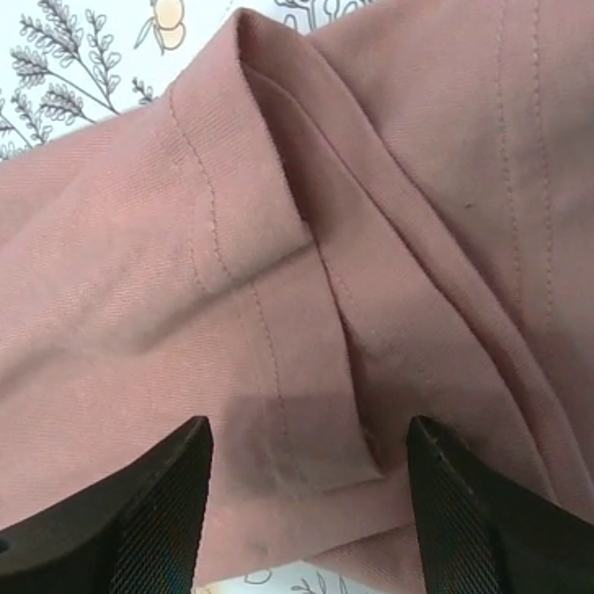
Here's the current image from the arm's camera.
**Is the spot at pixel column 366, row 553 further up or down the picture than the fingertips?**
down

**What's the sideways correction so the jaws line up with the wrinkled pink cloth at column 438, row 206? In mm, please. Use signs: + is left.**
-26

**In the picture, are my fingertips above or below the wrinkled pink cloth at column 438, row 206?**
below

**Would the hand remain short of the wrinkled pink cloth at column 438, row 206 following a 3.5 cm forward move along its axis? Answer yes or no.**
no

